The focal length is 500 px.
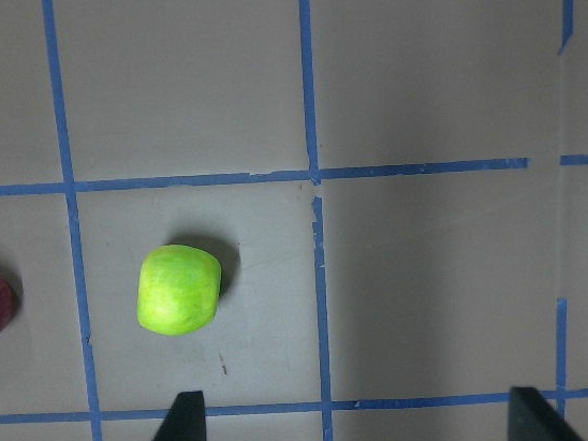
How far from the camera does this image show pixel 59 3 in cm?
47.0

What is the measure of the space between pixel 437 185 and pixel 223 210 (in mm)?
209

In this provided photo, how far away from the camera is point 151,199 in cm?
49.2

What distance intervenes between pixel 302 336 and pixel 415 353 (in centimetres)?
11.7

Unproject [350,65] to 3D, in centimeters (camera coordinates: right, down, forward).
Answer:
(5.3, -14.5, 46.5)

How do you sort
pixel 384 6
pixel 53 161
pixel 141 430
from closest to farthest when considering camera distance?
pixel 384 6
pixel 53 161
pixel 141 430

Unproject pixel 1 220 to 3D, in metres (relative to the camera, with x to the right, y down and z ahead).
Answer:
(-0.287, 0.000, 0.502)

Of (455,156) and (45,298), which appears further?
(45,298)

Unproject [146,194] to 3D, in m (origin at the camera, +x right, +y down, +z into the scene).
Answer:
(-0.143, -0.025, 0.492)

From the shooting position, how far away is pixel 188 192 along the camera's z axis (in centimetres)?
49.0

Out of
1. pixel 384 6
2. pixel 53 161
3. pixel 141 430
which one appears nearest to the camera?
pixel 384 6

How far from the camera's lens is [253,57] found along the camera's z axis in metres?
0.468

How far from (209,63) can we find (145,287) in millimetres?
213

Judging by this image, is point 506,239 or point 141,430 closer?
point 506,239

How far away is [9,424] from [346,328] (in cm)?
36.7

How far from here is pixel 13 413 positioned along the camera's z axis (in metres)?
0.530

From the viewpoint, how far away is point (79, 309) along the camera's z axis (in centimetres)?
51.1

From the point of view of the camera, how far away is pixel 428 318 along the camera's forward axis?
0.494 m

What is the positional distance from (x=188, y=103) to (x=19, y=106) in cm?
16.1

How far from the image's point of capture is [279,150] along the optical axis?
18.86 inches

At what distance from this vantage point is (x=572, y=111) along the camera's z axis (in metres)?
0.459

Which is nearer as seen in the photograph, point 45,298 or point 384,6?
point 384,6

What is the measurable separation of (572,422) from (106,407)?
18.99 inches
